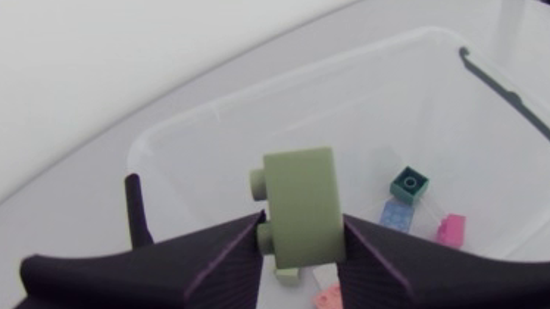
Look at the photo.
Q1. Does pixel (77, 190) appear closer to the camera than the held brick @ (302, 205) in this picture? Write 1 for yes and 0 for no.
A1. 0

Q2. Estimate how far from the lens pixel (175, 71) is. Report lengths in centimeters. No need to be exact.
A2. Approximately 55 cm

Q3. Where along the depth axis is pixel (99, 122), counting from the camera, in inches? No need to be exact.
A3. Approximately 21 in

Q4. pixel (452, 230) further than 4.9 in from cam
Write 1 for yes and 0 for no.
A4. 1

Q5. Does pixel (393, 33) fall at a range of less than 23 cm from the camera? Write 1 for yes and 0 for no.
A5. 0

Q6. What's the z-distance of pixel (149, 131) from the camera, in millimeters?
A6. Approximately 227 mm

